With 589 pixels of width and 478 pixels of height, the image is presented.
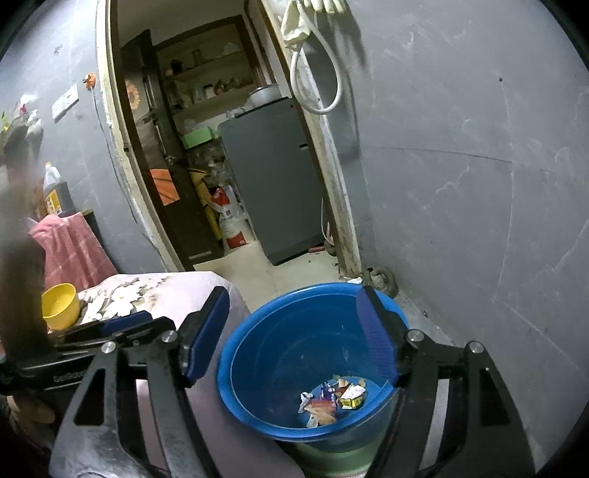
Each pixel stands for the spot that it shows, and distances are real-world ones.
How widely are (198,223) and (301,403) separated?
1441mm

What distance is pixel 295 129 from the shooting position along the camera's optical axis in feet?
3.58

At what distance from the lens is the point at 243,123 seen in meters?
1.01

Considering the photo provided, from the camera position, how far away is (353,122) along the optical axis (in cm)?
72.6

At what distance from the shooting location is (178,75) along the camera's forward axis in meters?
1.50

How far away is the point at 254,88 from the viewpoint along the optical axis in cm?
172.1

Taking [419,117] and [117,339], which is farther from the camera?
[419,117]

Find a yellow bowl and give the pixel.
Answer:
(61, 307)

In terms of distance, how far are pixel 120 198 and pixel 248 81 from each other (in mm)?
1616

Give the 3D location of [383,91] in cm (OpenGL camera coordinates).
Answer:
(25.6, 39.0, -49.2)

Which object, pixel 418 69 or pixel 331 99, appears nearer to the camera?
pixel 418 69

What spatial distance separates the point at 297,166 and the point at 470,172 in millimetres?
908

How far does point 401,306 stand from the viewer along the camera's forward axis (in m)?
0.77

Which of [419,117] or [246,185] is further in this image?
[246,185]

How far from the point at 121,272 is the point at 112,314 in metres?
0.55

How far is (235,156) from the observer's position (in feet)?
3.47

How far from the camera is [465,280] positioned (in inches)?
17.32

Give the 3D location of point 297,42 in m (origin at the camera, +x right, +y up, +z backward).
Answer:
(0.024, 0.590, -0.510)
